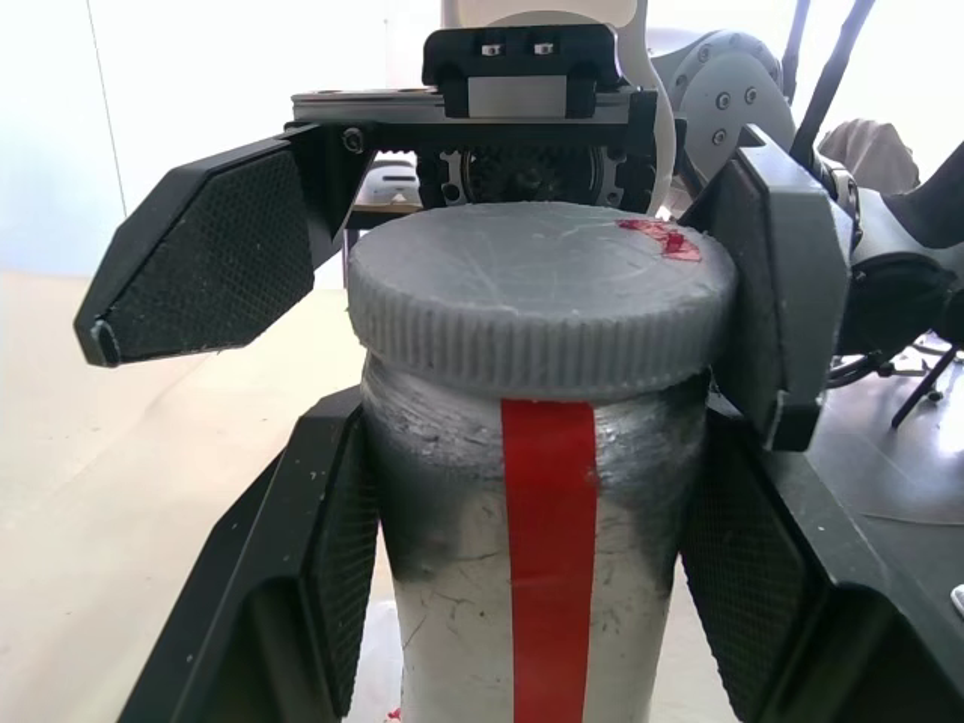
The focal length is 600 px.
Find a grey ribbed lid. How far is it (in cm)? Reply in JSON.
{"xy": [506, 300], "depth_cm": 6.1}
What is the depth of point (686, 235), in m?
0.080
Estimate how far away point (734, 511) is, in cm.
7.1
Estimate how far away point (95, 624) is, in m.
0.250
